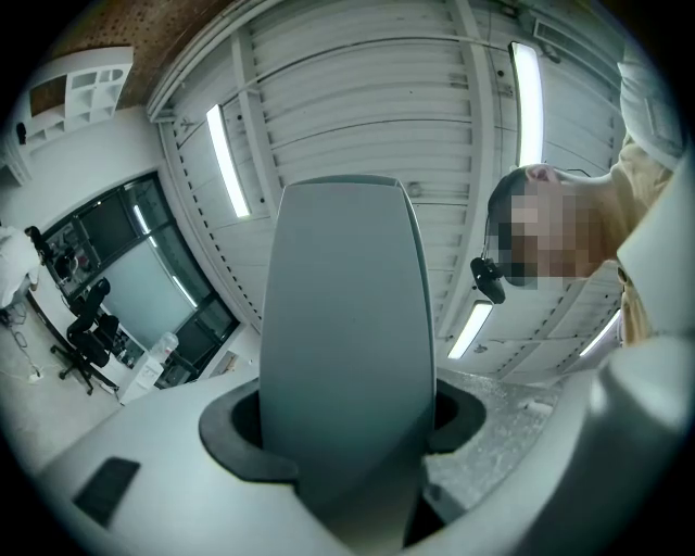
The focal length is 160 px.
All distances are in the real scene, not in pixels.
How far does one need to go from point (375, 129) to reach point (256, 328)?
4479 mm

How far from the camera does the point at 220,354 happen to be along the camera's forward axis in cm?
290.2

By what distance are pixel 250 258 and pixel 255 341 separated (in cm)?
238.0

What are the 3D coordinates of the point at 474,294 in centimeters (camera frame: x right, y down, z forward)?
(163.9, 19.4, 183.7)

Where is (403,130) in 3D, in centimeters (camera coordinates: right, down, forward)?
(47.2, -127.8, 108.1)

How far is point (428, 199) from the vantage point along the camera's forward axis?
1377 millimetres

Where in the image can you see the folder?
(341, 327)

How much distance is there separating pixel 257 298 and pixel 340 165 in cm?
305.3

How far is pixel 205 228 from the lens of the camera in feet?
8.01

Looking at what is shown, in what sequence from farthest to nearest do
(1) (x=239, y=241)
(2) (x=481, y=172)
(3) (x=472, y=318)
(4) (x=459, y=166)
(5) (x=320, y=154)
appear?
(1) (x=239, y=241) → (3) (x=472, y=318) → (5) (x=320, y=154) → (4) (x=459, y=166) → (2) (x=481, y=172)

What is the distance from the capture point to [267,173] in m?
1.46

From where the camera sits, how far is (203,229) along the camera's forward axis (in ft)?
7.95

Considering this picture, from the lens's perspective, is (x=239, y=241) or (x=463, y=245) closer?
(x=463, y=245)

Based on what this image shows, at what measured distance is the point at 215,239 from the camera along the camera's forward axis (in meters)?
2.54

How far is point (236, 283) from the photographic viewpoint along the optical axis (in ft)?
10.40

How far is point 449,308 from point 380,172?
1.74m

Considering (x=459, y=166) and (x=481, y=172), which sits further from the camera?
(x=459, y=166)

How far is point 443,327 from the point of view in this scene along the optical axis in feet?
6.77
